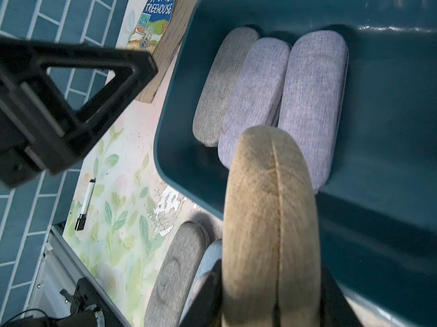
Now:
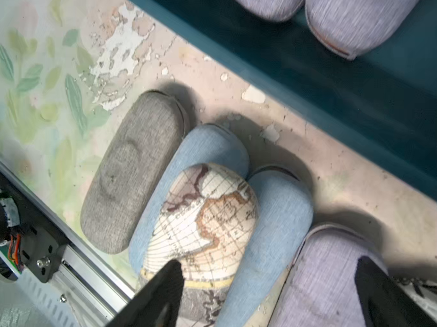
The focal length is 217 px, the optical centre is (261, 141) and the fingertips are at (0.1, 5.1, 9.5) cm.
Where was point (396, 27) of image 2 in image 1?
[328, 172]
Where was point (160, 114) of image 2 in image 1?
[190, 237]
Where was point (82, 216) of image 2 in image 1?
[145, 319]
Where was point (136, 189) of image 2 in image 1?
[178, 293]
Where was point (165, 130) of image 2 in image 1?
[193, 248]
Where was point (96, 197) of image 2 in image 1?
[154, 302]
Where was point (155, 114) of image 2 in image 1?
[188, 238]
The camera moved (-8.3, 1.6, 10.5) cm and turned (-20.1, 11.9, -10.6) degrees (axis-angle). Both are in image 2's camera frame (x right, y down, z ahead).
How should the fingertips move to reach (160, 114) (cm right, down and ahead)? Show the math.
Same point in image 1: (190, 237)
Lens distortion: small, but non-square pixels can throw off triangulation
Depth ≈ 18.2 cm
Right of the camera ≈ -8.5 cm
Down from the camera ≈ -2.1 cm
Offset = (right, down, depth) - fingertips = (-8.5, -2.1, 18.2) - (0.1, 5.1, 9.5) = (-8.6, -7.2, 8.7) cm
Between the fingers? no
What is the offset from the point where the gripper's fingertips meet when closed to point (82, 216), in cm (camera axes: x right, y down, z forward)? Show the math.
Same point in image 1: (145, 319)
Lens distortion: small
Without the rotation = (145, 319) rotated by (20.1, -11.9, 10.6) degrees = (85, 207)
Parallax in y = 207 - 216 = -9 px, too small to triangulate
Depth ≈ 21.4 cm
Right of the camera ≈ -17.7 cm
Down from the camera ≈ 6.9 cm
Offset = (right, down, depth) - fingertips = (-17.7, 6.9, 21.4) - (0.1, 5.1, 9.5) = (-17.8, 1.8, 11.9) cm
Between the fingers? no
